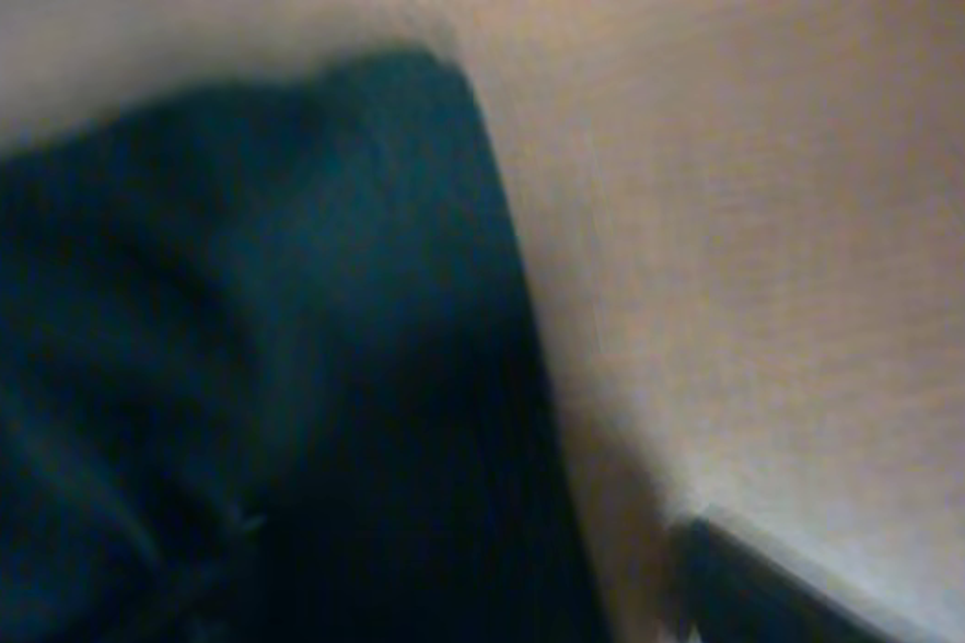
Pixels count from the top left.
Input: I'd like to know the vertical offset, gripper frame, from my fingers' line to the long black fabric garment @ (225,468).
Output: up 0.7 cm
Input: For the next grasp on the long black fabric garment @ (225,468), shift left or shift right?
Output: left
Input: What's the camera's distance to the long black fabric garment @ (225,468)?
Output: around 10.1 cm
